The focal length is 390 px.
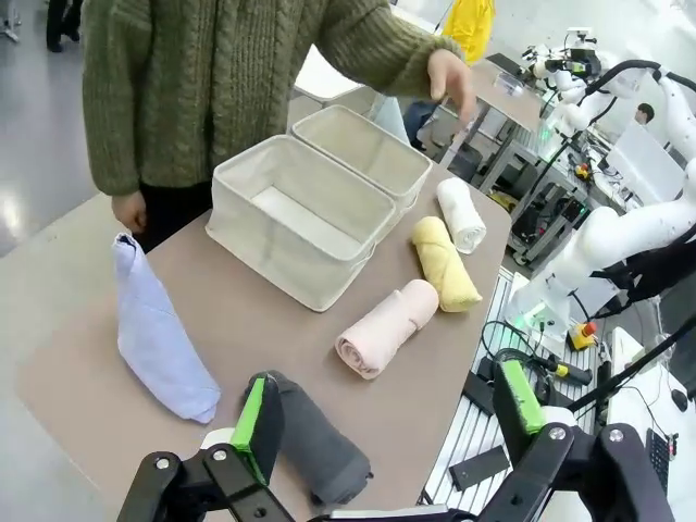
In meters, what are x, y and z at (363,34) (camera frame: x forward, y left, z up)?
(0.669, -0.033, 0.445)

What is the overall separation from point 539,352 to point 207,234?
3.008 feet

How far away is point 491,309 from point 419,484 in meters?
0.645

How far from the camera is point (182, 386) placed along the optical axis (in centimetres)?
46.0

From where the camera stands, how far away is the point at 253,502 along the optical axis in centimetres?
7.8

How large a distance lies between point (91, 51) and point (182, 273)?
1.320ft

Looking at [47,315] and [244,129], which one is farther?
[47,315]

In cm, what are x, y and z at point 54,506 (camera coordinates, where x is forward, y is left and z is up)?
(85.4, 95.6, -78.6)

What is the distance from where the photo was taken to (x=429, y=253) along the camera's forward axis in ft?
2.657

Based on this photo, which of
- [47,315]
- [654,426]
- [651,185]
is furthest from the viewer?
[651,185]

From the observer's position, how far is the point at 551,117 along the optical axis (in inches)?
108.15

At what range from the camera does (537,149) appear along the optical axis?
2310mm

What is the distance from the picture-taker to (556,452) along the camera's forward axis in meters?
0.078

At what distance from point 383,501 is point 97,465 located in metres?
0.402

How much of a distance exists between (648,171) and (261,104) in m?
2.294

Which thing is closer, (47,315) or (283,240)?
(283,240)

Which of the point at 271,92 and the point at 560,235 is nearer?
the point at 271,92

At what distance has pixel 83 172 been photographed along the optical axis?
1788 millimetres

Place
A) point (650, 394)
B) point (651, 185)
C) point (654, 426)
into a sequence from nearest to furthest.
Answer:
1. point (654, 426)
2. point (650, 394)
3. point (651, 185)

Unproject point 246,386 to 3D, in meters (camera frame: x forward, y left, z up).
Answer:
(0.551, 0.148, -0.177)

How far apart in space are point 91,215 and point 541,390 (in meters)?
1.958

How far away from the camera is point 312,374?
23.76 inches

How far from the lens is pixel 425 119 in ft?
9.696
